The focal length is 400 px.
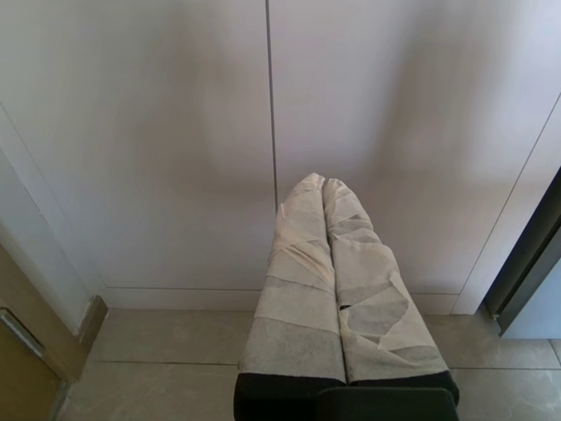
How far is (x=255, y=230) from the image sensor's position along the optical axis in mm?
891

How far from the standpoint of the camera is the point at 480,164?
2.458ft

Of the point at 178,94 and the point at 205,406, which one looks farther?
the point at 205,406

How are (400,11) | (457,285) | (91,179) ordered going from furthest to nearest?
(457,285) > (91,179) > (400,11)

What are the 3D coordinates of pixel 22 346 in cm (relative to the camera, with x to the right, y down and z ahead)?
(-50.2, 26.4, 80.0)

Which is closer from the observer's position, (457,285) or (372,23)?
(372,23)

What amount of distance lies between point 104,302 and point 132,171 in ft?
1.65

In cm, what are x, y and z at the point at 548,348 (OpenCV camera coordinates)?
(68.0, 35.0, 102.9)

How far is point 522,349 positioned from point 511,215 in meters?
0.41

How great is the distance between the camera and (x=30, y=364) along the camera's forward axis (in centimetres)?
83.5

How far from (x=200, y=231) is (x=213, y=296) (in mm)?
260

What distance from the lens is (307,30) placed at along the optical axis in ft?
1.92

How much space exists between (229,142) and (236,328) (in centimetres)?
56.7

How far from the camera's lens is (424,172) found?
0.77 meters

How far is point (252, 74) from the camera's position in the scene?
63.5cm

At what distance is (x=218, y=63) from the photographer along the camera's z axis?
620mm

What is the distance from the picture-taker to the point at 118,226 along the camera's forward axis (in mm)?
885

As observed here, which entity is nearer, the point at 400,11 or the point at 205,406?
the point at 400,11

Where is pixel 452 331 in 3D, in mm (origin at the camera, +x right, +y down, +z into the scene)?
(450, 318, 1073)

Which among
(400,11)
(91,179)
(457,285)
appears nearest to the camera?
(400,11)

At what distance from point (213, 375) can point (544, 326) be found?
825 mm

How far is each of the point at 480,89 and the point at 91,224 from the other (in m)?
0.79

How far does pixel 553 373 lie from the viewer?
986 millimetres
